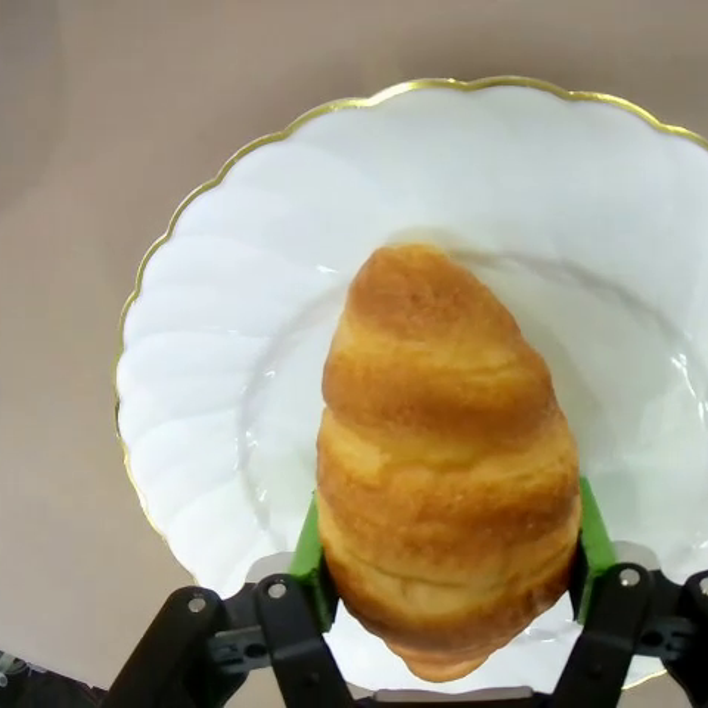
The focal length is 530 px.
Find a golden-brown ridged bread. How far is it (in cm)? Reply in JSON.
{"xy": [450, 493], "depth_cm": 9.5}
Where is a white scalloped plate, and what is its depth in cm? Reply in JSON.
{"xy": [673, 303], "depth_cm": 11.0}
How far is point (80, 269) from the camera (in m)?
0.14
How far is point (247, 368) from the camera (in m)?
0.13
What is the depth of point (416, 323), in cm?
9.9
